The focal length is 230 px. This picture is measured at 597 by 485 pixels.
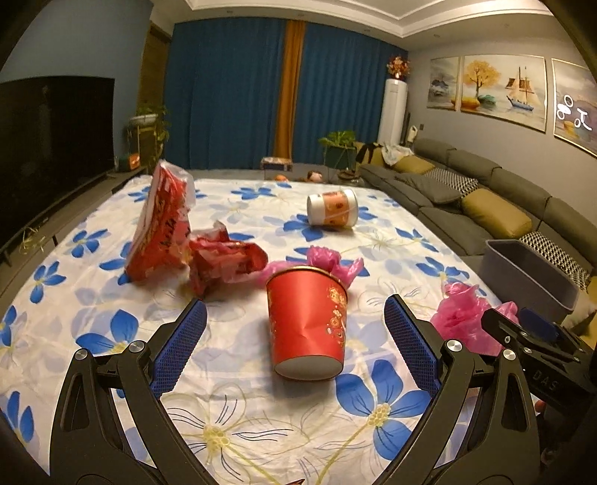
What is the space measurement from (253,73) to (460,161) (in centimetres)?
276.7

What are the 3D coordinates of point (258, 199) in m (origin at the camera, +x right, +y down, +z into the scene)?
(-0.079, -0.082, 0.483)

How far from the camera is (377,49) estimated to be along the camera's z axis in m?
2.388

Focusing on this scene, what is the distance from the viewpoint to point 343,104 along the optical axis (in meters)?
2.846

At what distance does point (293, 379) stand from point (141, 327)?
15.3cm

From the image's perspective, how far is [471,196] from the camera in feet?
4.686

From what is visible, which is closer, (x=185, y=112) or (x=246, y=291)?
(x=246, y=291)

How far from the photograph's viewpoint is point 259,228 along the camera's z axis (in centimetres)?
37.3

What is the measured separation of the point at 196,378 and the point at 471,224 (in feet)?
5.858

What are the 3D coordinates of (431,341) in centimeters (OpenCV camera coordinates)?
(5.1, 3.9, 6.8)

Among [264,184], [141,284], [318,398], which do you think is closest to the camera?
[318,398]

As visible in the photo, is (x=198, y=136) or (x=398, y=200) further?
(x=198, y=136)

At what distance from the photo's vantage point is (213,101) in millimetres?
2578

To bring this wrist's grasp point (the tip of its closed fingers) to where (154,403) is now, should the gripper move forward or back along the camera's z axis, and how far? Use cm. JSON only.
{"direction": "back", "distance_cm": 9.1}

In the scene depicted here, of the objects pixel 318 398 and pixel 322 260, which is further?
pixel 322 260

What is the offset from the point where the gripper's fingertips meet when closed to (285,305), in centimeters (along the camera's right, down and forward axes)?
(-0.7, 1.7, 3.6)

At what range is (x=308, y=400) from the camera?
0.467 feet

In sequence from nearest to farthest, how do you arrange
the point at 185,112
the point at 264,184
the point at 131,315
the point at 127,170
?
the point at 131,315 → the point at 264,184 → the point at 127,170 → the point at 185,112

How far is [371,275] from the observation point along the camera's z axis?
291 mm

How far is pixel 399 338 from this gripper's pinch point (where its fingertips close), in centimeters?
6.4

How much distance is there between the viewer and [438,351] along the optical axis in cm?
6.2

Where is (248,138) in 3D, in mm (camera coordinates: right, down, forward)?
(-658, -1395, 2940)

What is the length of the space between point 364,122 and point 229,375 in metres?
3.569

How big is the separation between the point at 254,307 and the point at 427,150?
283.5cm

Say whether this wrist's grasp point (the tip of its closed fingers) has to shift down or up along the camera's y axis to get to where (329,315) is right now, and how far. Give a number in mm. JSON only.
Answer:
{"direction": "down", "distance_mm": 24}

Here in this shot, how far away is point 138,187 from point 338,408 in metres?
0.642

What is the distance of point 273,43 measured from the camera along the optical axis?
2.261m
